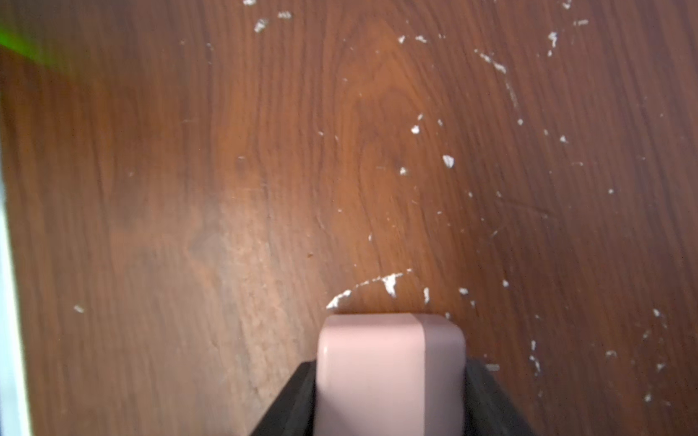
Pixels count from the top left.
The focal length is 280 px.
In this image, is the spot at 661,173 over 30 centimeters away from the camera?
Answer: No.
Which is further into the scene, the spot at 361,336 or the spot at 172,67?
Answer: spot at 172,67
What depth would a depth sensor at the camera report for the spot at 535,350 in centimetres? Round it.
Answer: 11
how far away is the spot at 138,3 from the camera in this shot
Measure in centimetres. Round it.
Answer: 13
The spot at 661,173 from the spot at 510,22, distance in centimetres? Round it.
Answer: 10
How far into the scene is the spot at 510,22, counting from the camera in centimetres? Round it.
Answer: 13
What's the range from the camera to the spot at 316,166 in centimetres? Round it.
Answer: 12
